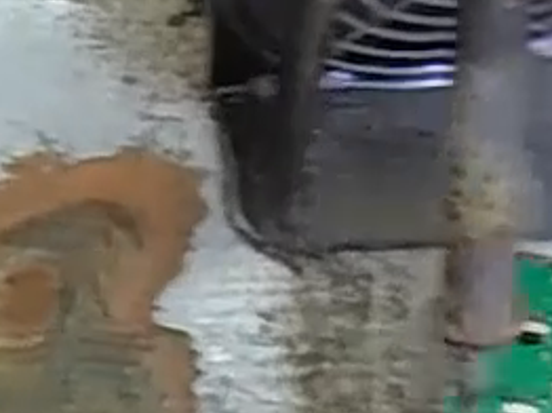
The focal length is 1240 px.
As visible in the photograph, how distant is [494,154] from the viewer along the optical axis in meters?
0.196

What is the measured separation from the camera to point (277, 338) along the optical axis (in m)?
0.293

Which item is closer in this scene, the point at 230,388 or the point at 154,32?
the point at 230,388

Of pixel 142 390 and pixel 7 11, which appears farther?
pixel 7 11

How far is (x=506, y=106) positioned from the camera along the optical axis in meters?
0.193

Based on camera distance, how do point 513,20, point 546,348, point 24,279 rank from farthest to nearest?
point 24,279, point 546,348, point 513,20

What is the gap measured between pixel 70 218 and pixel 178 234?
2.7cm

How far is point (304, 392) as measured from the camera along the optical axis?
28.8 centimetres

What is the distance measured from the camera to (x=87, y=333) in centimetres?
29.2

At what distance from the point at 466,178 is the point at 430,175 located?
0.108 metres

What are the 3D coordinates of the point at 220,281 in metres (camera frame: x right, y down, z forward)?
(-0.013, 0.018, 0.297)

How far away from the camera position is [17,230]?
30.1 cm

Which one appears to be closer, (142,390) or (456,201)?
(456,201)

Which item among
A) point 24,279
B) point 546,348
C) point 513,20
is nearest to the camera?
point 513,20

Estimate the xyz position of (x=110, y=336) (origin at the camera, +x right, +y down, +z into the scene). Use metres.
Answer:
(-0.039, 0.031, 0.291)

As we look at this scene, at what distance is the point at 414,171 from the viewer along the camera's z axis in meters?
0.306

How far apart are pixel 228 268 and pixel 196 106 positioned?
0.147 feet

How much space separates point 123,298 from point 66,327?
0.050 ft

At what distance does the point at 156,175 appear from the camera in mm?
306

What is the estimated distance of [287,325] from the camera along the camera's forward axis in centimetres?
29.4

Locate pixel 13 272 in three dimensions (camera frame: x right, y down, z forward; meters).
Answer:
(-0.063, 0.016, 0.297)

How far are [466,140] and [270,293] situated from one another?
11.1 centimetres
